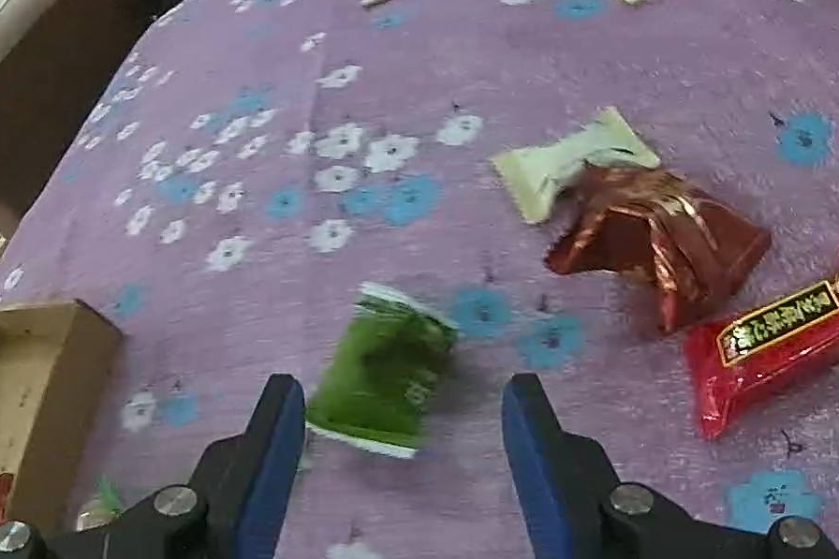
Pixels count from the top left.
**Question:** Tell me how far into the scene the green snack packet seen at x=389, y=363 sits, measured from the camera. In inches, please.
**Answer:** 7 inches

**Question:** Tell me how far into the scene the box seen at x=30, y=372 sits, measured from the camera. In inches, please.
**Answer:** 13 inches

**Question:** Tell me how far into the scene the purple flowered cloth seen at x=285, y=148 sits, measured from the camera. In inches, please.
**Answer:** 13 inches

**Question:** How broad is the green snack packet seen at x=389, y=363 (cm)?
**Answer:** 3 centimeters

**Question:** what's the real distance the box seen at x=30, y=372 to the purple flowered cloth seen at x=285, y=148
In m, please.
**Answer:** 0.24 meters

